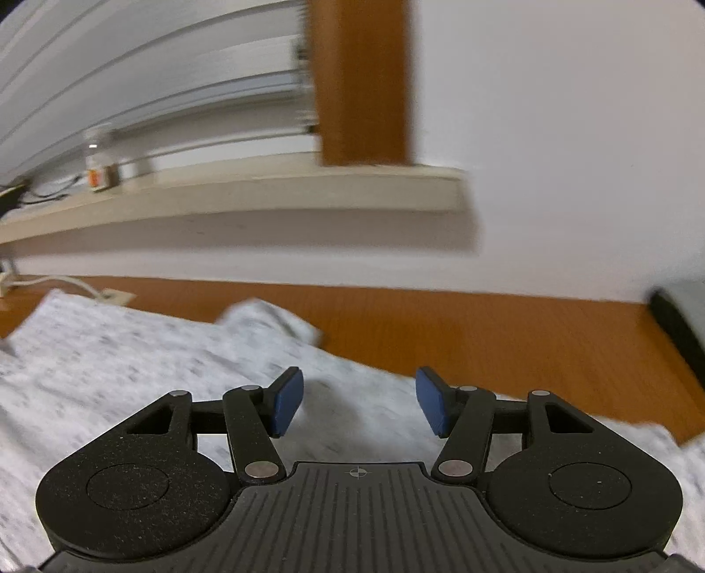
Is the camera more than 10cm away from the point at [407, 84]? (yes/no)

Yes

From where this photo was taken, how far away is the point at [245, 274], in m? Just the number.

0.313

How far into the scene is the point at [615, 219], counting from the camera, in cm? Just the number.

23.6

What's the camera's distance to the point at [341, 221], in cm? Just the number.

27.7

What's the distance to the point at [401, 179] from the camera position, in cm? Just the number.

21.8

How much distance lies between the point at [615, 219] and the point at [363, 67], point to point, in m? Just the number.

0.258

